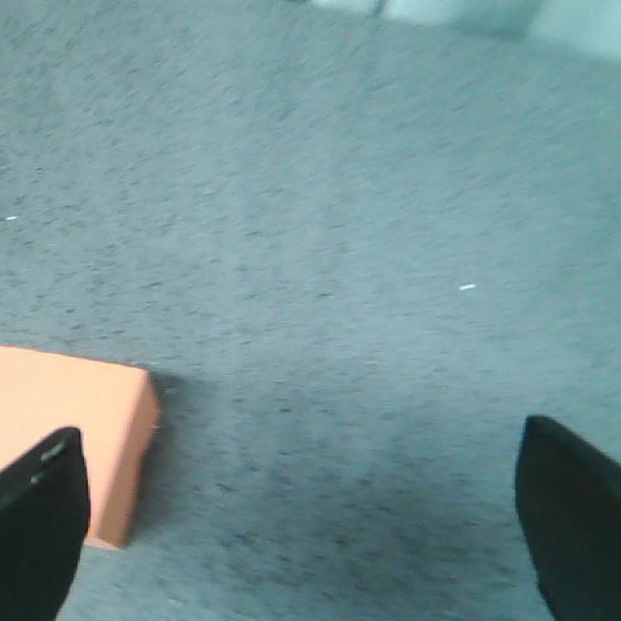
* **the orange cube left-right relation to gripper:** Left
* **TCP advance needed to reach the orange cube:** 10.9 cm
